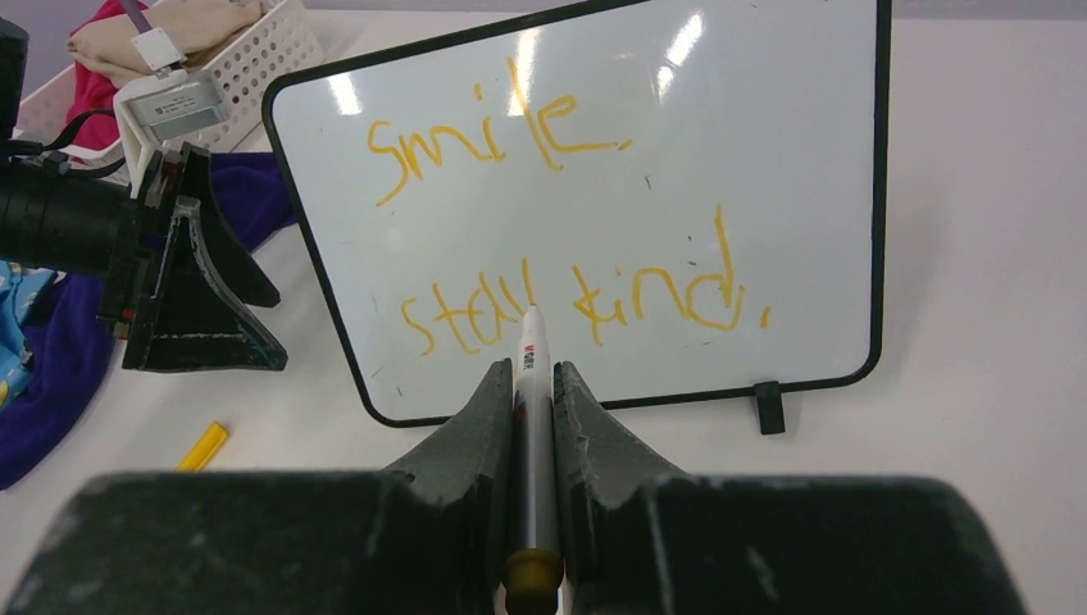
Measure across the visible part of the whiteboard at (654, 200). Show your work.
Actual span: about 30.2 cm
Edge pixels: (303, 230), (883, 181)
Span in the image = sqrt((883 - 303)^2 + (230 - 181)^2) = 582 px
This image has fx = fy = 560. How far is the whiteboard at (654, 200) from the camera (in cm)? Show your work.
Distance from the camera = focal length * actual span / span in the image = 560 * 30.2 / 582 = 29.1 cm
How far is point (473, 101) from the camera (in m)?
0.281
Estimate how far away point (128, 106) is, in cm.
27.4
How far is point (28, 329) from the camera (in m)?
0.475
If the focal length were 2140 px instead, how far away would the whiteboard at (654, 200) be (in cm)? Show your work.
Distance from the camera = focal length * actual span / span in the image = 2140 * 30.2 / 582 = 111.0 cm
